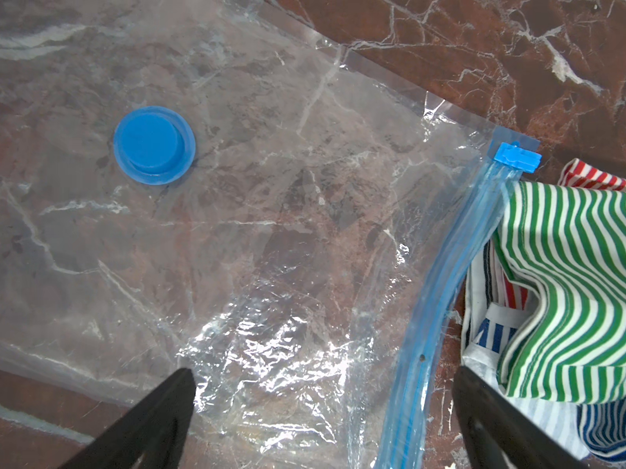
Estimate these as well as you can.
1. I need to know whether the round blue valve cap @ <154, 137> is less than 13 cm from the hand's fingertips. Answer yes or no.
No
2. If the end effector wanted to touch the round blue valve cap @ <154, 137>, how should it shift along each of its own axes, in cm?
11.3 to the left / 6.1 up / 12.4 forward
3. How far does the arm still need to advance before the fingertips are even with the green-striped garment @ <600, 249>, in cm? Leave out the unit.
10.5
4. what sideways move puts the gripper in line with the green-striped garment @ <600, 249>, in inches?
8.2 to the right
